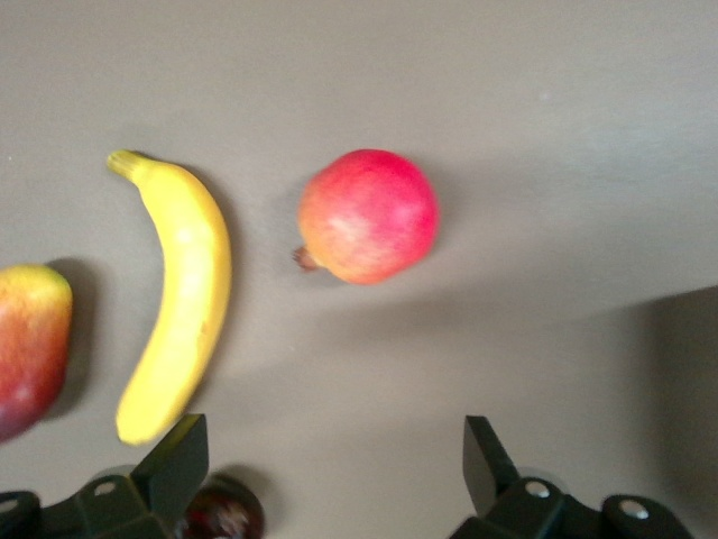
Question: What's the range from the camera to the banana at x=180, y=298 in cm? Digits only.
Answer: 25.8

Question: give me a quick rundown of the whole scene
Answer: Several fruit-like items sit on a plain grey surface, seen from above. Two black gripper fingers come in from the bottom edge, and a dark, shiny round object is partly hidden by the left one. There's a dark shadowed area on the right side.

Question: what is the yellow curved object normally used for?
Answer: It's a fruit, normally peeled and eaten as food.

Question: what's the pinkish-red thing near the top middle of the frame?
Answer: It looks like a pomegranate.

Question: How distant is the banana at x=180, y=298 from the surface at x=238, y=164 in cm? Digits only.
Answer: 9.4

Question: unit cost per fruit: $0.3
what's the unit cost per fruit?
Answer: The unit cost is $0.3 per fruit.

Question: How far is the surface at x=24, y=252 from me, looking through this camera in cm? Digits only.
Answer: 29.5

